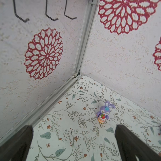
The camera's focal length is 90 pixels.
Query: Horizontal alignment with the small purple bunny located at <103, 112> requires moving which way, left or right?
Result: right
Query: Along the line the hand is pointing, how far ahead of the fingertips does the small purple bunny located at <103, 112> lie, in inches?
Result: 7.0 in
